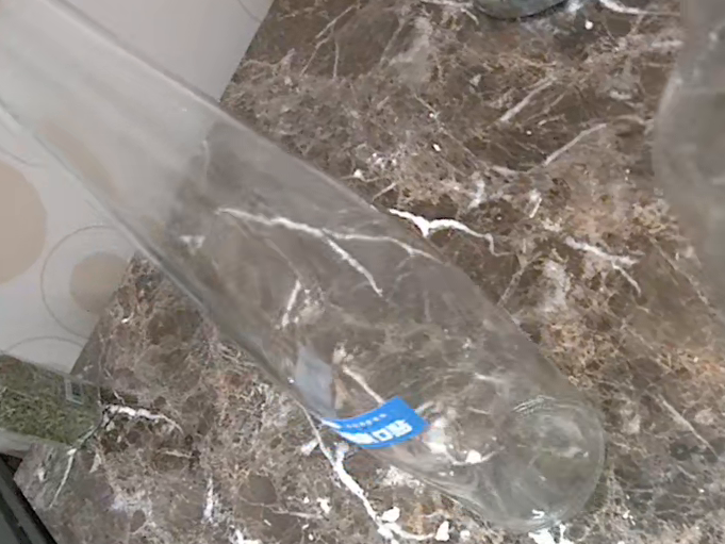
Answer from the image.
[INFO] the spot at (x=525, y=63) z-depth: 481mm
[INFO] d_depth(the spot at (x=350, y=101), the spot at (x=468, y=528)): 228mm
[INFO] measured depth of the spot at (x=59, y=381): 630mm
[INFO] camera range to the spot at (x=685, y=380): 316mm
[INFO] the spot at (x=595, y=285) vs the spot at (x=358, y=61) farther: the spot at (x=358, y=61)
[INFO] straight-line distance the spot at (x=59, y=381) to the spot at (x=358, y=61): 334mm
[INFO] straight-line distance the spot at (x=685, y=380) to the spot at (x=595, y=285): 75mm
